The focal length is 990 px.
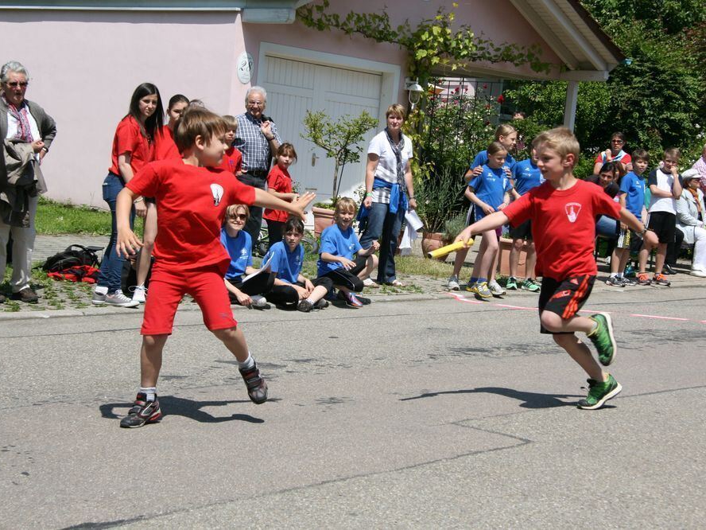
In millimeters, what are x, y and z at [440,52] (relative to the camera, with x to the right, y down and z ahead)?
(1491, -3597, 16817)

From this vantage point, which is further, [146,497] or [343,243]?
[343,243]

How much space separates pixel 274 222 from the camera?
1075 centimetres

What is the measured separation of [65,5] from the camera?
1616cm

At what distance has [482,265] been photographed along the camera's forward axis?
1139cm

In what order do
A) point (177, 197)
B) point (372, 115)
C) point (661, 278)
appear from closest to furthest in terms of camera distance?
1. point (177, 197)
2. point (661, 278)
3. point (372, 115)

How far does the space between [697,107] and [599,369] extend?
73.1 feet

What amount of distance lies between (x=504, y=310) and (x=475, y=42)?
825 centimetres

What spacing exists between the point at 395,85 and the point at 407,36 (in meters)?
0.83

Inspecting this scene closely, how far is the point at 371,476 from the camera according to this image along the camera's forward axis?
477cm

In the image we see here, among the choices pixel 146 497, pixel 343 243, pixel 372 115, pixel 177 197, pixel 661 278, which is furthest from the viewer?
pixel 372 115

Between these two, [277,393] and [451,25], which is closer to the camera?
[277,393]

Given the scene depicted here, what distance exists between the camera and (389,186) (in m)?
11.1

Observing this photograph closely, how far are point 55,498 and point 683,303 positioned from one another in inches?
378

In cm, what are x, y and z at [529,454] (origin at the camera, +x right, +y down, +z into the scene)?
(94, 101, 529)

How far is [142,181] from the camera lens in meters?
5.56

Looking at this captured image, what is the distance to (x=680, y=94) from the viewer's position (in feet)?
84.6

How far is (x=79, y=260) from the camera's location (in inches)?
407

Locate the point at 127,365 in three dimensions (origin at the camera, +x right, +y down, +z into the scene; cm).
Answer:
(-158, 71, 693)

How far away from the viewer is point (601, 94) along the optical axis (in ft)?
86.2

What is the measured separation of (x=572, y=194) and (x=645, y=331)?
3858mm

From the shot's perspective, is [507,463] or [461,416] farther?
[461,416]

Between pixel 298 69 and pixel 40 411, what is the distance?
34.6 ft
